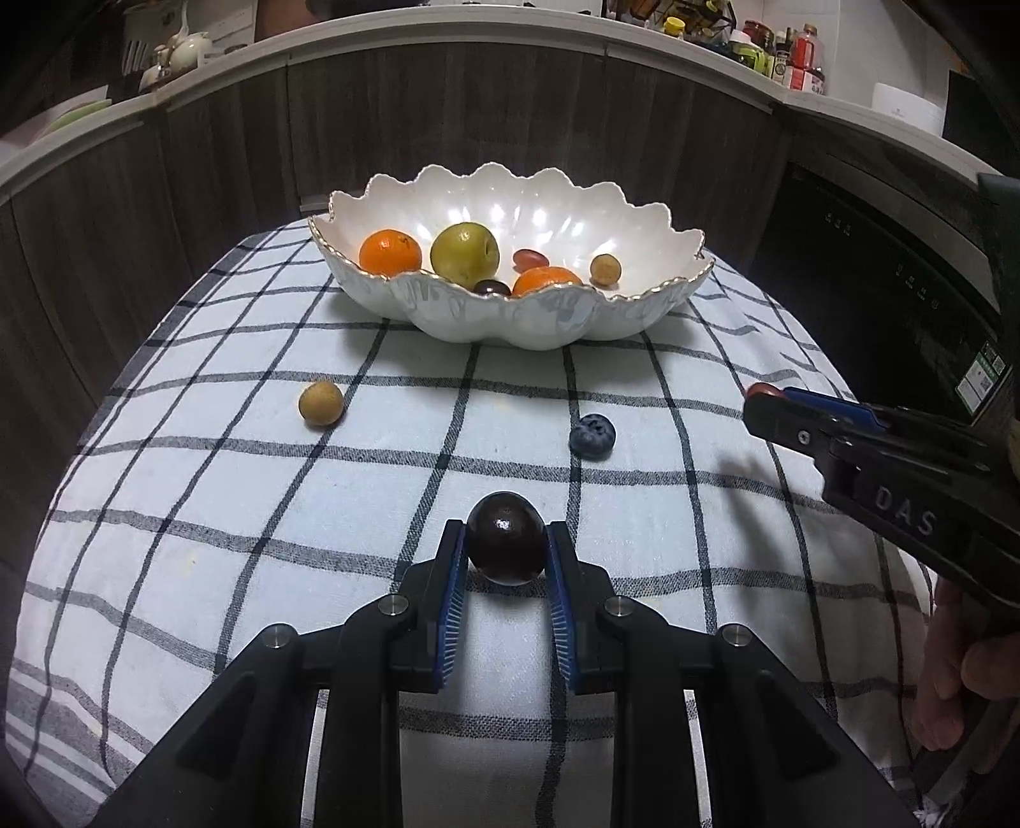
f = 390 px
Estimate the width of the blueberry: is it above 4.5 centimetres?
No

Compared with the green apple, which side is the checked cloth located at x=256, y=484 on in the image, left or right?
Left

which way does the white scalloped bowl located at x=625, y=311 need to move to get to the green apple? left or right?
Left

With respect to the camera, is the green apple moved farther or closer when it's brought to the dark purple grape?
Closer

quick one: does the longan move right or left to get to the blueberry?
Right

Down or up in the picture: which way must the longan go to end up at the green apple?
Up

